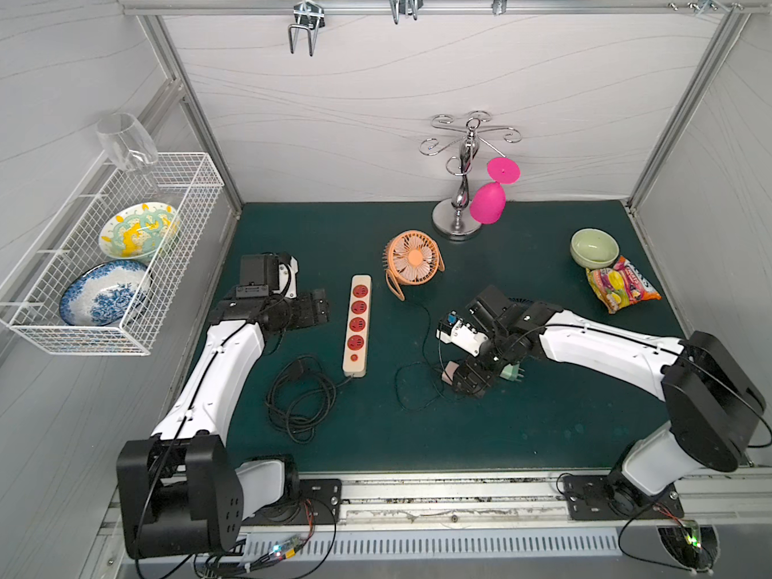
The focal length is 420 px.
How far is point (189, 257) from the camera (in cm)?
70.1
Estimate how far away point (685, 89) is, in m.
0.999
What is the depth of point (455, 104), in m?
1.046
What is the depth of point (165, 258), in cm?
63.7
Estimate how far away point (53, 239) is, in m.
0.634
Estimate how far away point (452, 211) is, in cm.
116.6
